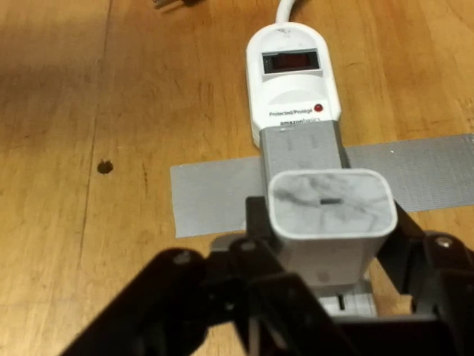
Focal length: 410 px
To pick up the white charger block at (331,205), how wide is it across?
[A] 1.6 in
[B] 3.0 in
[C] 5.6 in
[A] 1.6 in
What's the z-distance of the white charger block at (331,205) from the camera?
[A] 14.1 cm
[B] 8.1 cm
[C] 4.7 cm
[A] 14.1 cm
